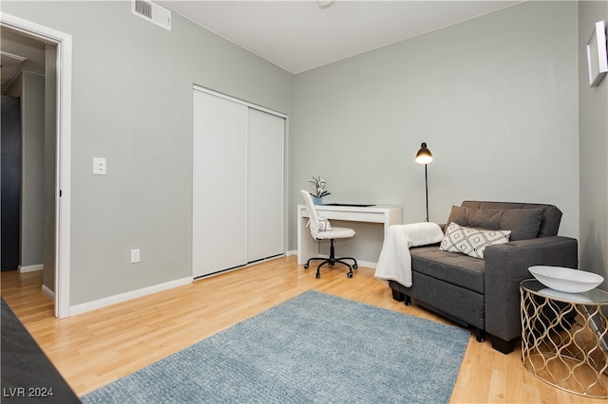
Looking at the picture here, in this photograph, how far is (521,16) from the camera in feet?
8.60

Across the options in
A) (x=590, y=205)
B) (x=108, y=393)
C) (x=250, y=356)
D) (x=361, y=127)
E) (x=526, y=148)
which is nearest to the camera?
(x=108, y=393)

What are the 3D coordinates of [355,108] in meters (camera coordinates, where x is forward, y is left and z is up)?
(3.70, -0.65, 1.17)

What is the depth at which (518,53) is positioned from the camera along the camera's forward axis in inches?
104

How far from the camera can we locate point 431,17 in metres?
2.88

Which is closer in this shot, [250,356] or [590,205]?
[250,356]

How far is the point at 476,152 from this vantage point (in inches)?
112

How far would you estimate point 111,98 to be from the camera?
2373 millimetres

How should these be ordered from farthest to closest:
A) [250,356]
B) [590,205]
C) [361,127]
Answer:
1. [361,127]
2. [590,205]
3. [250,356]

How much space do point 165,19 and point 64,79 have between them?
1.09m

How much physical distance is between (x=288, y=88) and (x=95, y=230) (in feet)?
9.86

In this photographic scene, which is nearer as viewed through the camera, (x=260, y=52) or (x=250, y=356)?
(x=250, y=356)

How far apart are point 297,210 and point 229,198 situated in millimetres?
866

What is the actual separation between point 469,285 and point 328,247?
7.50 ft

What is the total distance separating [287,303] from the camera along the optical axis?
7.84ft

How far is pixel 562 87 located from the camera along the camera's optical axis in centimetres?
244

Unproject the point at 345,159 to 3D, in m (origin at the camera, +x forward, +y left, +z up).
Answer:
(3.80, -0.53, 0.54)

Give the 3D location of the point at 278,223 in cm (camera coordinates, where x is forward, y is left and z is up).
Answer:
(412, 35, -30)

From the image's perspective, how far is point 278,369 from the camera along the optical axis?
1509 millimetres

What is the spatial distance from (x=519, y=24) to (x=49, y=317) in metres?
4.48

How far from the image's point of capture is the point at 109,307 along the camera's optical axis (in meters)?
2.33

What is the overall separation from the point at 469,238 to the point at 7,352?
2437mm

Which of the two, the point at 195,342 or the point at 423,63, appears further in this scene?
the point at 423,63
